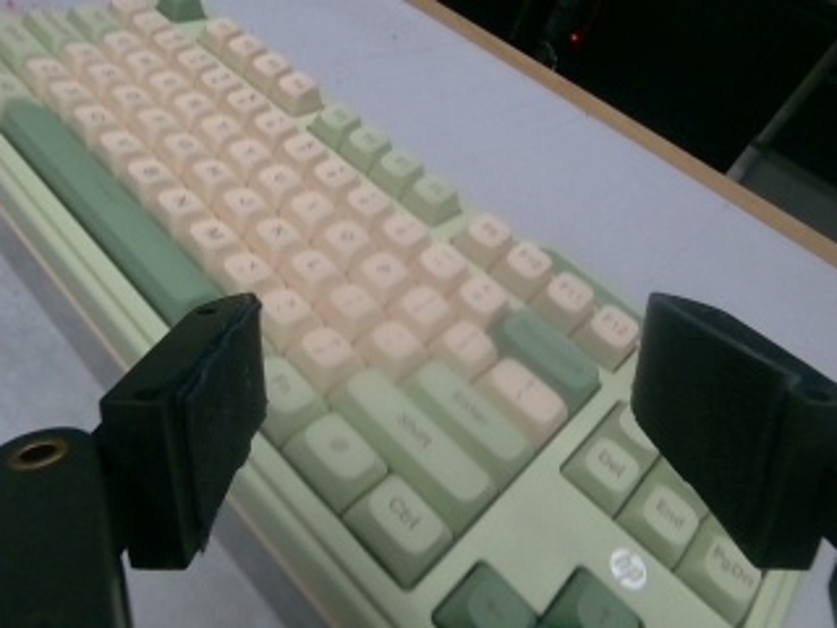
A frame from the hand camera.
> If we keep only the pixel columns to the right of the space bar's center, is the Ctrl key at pixel [396, 524]'s center kept?
yes
> If the aim is to nudge the space bar so it ends up further from the Ctrl key at pixel [396, 524], should the gripper contact the space bar on its left or right side from the camera's perspective?
right
